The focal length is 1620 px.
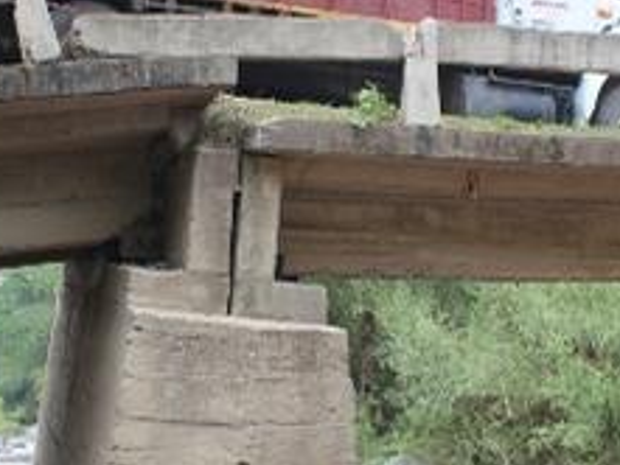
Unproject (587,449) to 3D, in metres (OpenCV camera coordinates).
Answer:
(3.77, 2.95, 21.94)

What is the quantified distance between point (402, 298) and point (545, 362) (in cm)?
680

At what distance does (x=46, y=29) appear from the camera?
977cm

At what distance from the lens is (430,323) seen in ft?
87.0

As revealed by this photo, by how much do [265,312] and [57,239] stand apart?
77.4 inches

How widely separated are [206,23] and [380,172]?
2.12 meters

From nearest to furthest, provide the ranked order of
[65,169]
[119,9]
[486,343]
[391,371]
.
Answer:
1. [65,169]
2. [119,9]
3. [486,343]
4. [391,371]

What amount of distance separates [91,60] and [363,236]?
3379 millimetres

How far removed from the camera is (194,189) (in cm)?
1058

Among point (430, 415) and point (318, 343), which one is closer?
point (318, 343)

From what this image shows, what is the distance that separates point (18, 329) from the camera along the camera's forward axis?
53919 millimetres

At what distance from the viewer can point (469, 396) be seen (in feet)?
80.8

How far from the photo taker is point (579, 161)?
36.8 feet

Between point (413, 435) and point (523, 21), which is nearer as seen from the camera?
point (523, 21)

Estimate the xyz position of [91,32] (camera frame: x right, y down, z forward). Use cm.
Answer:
(-133, -122, 989)

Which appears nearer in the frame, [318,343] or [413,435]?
[318,343]

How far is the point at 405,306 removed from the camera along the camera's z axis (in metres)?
29.3

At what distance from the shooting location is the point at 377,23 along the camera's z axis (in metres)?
10.6

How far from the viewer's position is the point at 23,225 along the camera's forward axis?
1152cm

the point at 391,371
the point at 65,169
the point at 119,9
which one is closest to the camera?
the point at 65,169

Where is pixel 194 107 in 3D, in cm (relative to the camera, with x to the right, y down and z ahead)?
(-76, -83, 1079)

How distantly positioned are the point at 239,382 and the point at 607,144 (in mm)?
3191

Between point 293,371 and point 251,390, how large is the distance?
321 mm
